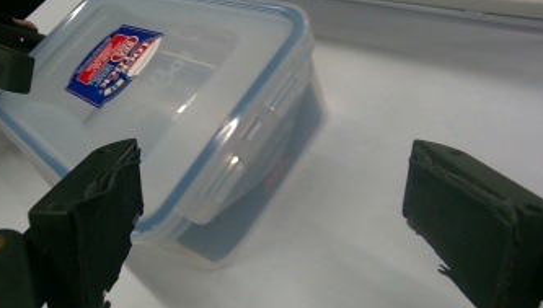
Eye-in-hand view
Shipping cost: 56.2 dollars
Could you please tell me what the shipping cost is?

The shipping cost is 56.2 dollars.

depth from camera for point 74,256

About 6cm

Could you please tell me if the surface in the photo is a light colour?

Yes, it is.

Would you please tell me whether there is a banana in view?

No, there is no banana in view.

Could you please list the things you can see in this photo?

I can see a clear plastic container with a lid and a label, a white surface, and dark gripper fingers.

